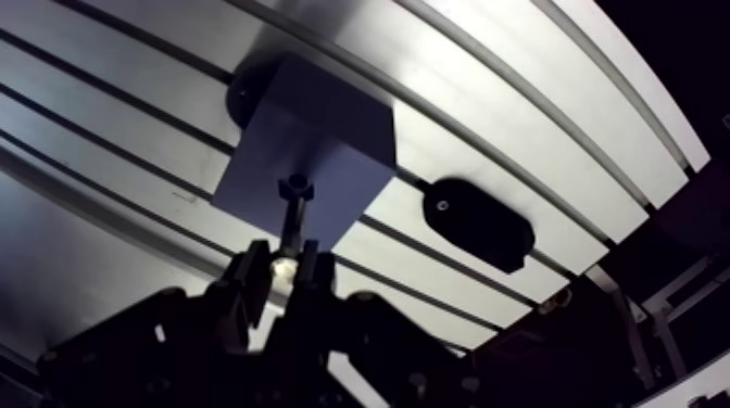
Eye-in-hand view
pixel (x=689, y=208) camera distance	0.871 metres
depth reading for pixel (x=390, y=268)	0.352 metres
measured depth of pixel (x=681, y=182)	0.277 metres
